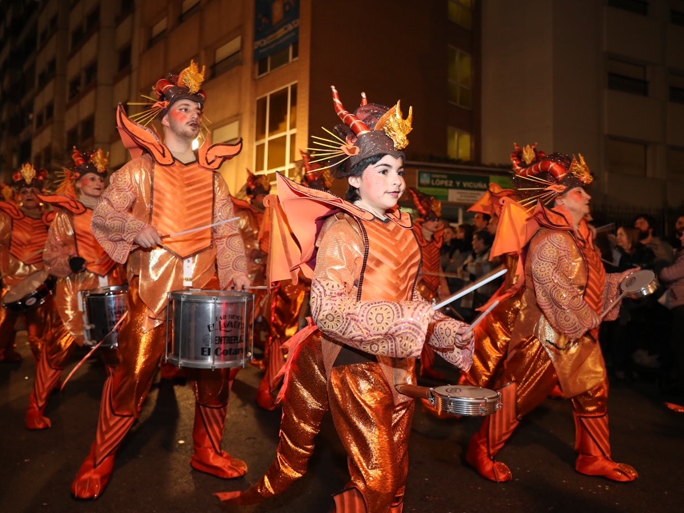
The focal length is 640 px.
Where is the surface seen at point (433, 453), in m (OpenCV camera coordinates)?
(0.73, 1.58, 5.16)

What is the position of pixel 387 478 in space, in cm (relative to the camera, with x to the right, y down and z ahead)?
(18, 89, 258)

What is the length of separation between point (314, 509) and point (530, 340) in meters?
1.85

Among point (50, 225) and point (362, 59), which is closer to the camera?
point (50, 225)

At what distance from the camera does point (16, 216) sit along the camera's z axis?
744 centimetres

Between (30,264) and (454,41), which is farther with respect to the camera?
(454,41)

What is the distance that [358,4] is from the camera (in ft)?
64.5

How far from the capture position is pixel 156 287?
3.93 meters

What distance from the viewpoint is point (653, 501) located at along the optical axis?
4165 mm

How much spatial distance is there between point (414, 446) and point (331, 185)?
12.1 feet

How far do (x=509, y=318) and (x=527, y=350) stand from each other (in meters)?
0.63

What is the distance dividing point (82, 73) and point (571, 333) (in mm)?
34127

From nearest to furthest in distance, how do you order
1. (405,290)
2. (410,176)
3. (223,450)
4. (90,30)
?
(405,290), (223,450), (410,176), (90,30)

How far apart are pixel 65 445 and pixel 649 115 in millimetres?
23035

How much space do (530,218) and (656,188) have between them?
20901mm

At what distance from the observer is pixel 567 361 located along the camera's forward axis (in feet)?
14.3

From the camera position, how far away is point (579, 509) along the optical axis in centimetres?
404

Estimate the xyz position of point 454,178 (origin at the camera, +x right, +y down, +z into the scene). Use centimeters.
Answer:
(328, -228, 1882)

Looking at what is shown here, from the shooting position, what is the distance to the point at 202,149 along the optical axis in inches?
171

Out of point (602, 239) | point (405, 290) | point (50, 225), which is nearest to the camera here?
point (405, 290)

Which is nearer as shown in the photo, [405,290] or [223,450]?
[405,290]

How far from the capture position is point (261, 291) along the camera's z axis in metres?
8.55

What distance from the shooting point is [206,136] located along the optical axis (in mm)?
4918
